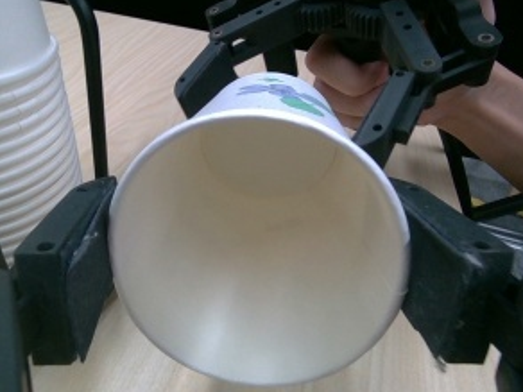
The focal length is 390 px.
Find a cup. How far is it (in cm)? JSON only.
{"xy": [257, 258], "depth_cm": 11.8}
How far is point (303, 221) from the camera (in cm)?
12.8
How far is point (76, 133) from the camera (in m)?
0.302
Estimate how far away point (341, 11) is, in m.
0.186
